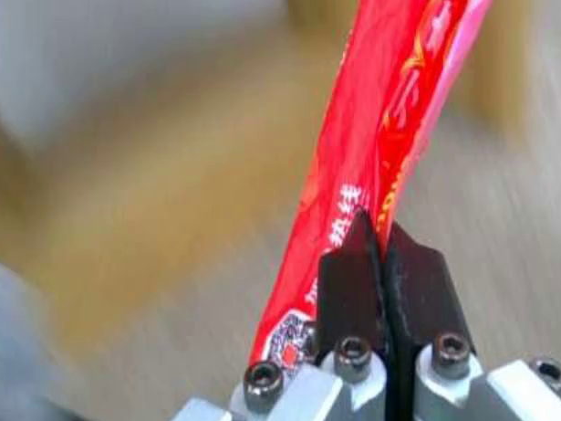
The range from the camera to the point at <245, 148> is 61.4 centimetres.
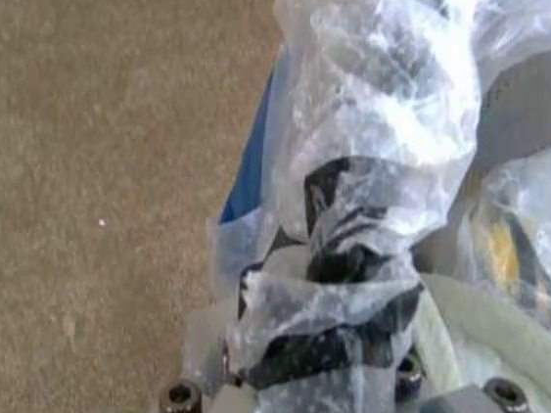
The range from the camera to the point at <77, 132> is 46.7 centimetres.
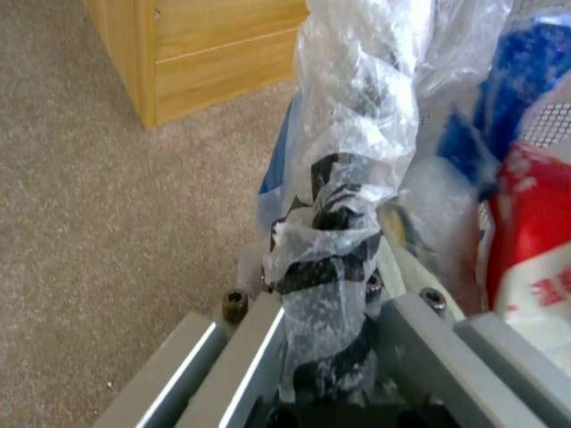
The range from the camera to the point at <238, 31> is 43.1 centimetres.
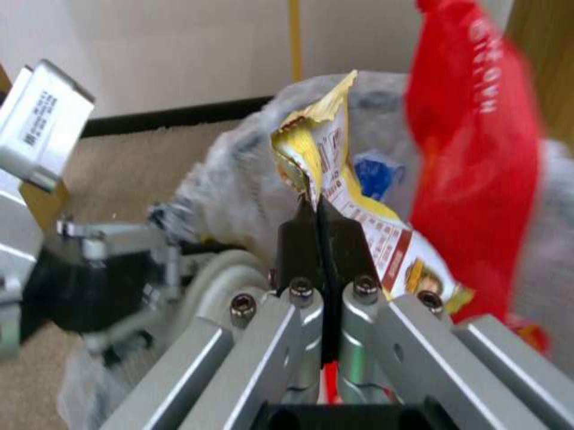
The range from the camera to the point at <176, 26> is 79.7 centimetres.
